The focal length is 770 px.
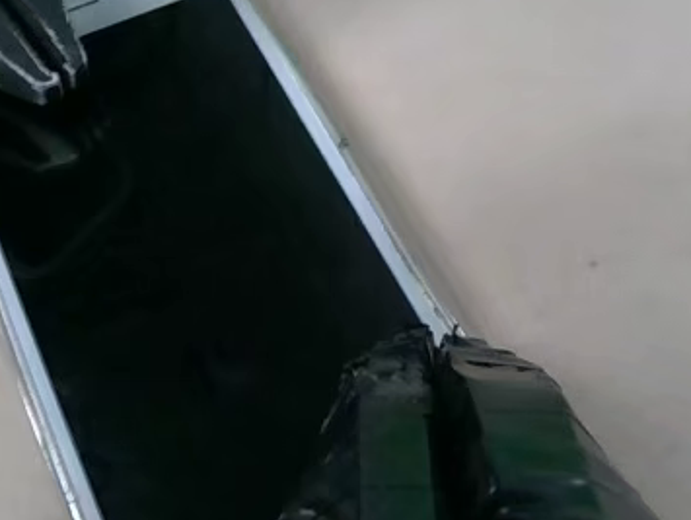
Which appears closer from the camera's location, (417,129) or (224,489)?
(224,489)

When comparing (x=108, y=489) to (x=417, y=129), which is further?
(x=417, y=129)

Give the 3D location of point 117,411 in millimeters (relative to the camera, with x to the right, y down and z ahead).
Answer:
(-31, 21, 105)

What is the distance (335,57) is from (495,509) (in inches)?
3.72

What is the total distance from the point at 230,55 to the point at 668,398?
0.088 m

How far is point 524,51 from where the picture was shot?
0.135m

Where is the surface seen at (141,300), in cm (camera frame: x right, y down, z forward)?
(-3.0, 0.6, 11.2)

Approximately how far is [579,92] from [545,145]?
1.2 cm

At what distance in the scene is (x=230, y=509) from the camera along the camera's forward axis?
3.82 inches

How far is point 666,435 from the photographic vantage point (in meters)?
0.106

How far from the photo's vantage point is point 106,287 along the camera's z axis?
11.3cm

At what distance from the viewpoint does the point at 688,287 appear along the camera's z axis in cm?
11.6

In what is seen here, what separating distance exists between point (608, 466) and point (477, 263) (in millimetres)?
54

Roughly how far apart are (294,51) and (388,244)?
4.3 cm

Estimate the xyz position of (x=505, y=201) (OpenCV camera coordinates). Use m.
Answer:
(0.025, -0.009, 0.123)

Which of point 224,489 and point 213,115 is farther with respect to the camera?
point 213,115

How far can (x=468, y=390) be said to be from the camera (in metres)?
0.073

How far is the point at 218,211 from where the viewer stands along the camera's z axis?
11.8cm

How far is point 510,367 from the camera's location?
81 mm

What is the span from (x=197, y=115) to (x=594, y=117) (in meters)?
0.065

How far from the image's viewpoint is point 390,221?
0.397 ft
